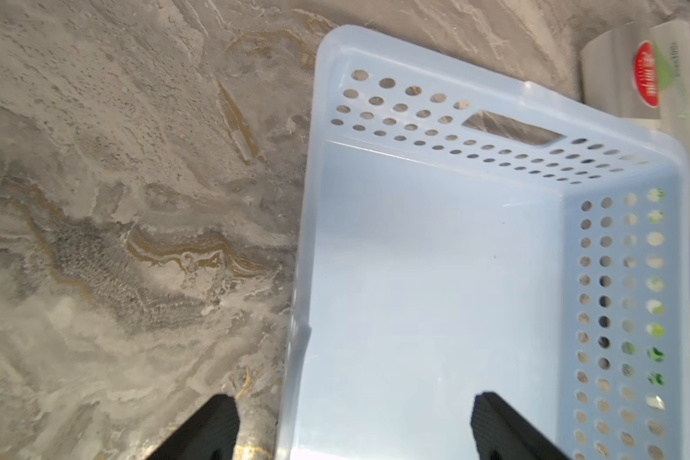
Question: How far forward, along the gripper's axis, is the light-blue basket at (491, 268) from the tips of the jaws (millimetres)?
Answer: 141 mm

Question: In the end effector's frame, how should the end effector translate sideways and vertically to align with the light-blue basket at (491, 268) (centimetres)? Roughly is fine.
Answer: 11 cm to the right, 3 cm down

